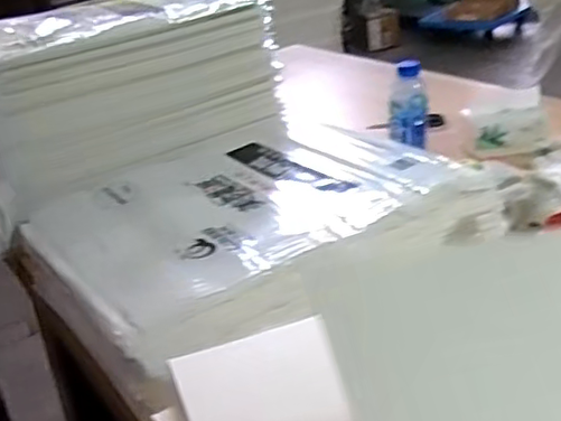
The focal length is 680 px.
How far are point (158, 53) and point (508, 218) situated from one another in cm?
66.9

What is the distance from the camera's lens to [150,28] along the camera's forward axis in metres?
1.20

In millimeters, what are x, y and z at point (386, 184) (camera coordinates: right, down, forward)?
(160, -40, 1060)

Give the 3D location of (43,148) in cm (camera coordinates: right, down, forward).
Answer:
(-41.0, -10.8, 113.8)

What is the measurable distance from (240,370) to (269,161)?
1.863 ft

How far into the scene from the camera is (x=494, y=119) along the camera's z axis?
1.34 meters

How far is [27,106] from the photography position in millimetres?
1099

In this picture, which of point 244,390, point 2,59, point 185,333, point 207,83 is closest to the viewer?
point 244,390

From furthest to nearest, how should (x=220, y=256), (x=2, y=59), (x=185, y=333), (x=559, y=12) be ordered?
1. (x=559, y=12)
2. (x=2, y=59)
3. (x=220, y=256)
4. (x=185, y=333)

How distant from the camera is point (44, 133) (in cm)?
113.5

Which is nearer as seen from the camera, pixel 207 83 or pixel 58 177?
pixel 58 177

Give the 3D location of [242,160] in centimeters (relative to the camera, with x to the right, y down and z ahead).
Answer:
(-6.8, -8.8, 120.2)

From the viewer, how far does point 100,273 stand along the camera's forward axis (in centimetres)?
89.6

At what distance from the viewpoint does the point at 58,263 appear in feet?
3.08

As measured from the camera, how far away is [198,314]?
82.1 cm

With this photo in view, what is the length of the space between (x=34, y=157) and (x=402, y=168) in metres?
0.61

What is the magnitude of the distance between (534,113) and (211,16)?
0.64m

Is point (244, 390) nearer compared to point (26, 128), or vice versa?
point (244, 390)

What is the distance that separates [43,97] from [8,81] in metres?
0.07

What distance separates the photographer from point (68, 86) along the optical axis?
1148mm

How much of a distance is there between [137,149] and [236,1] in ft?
1.11

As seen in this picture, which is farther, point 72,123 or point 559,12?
point 559,12

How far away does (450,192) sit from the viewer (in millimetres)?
1030
